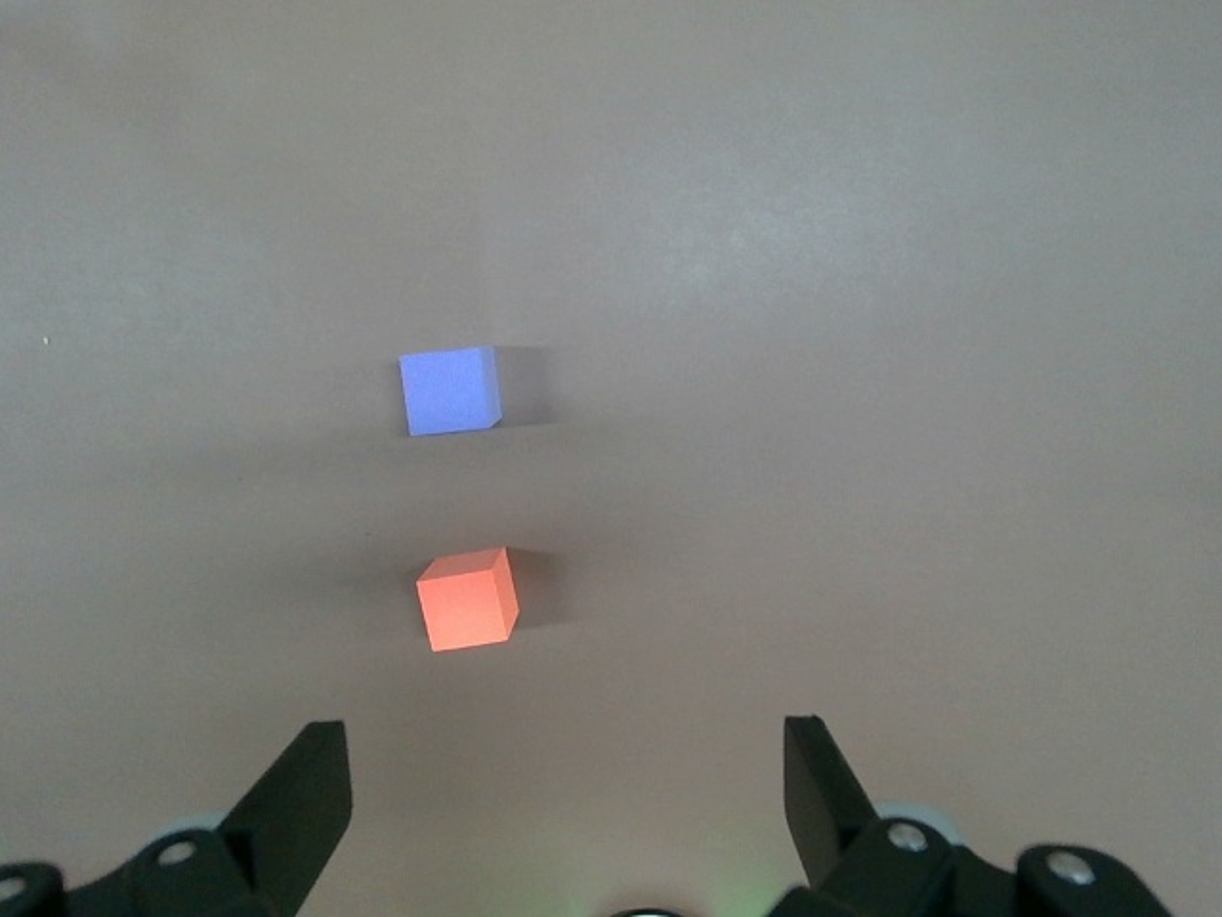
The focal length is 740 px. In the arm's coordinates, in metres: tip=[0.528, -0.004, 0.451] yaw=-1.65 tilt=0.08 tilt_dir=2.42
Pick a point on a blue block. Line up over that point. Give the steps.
Blue block: pixel (451, 392)
Where the gripper would land: (624, 434)
Offset right in the image: about -0.123 m
Offset up in the image: about 0.041 m
Image right, in the arm's axes = (cos(yaw), sin(yaw)) = (cos(-1.65), sin(-1.65)) = (-0.079, -0.997)
Image up, in the arm's axes = (-sin(yaw), cos(yaw)) = (0.997, -0.079)
Move = offset right * image right + offset up * image up = -0.123 * (-0.079, -0.997) + 0.041 * (0.997, -0.079) = (0.051, 0.119) m
Goal = tip + move = (0.528, -0.004) + (0.051, 0.119) = (0.579, 0.115) m
Length of the move = sqrt(0.051^2 + 0.119^2) = 0.129 m
Lined up before the move (within 0.02 m)? 0.129 >= 0.02, so no
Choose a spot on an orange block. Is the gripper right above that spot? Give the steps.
Orange block: pixel (468, 600)
Where the gripper would land: (624, 434)
Offset right in the image: about -0.120 m
Offset up in the image: about -0.122 m
Image right, in the arm's axes = (cos(yaw), sin(yaw)) = (cos(-1.65), sin(-1.65)) = (-0.079, -0.997)
Image up, in the arm's axes = (-sin(yaw), cos(yaw)) = (0.997, -0.079)
Move = offset right * image right + offset up * image up = -0.120 * (-0.079, -0.997) + (-0.122) * (0.997, -0.079) = (-0.112, 0.129) m
Goal = tip + move = (0.528, -0.004) + (-0.112, 0.129) = (0.416, 0.125) m
Length of the move = sqrt((-0.112)^2 + 0.129^2) = 0.171 m
Lined up (within 0.02 m)? 0.171 >= 0.02, so no
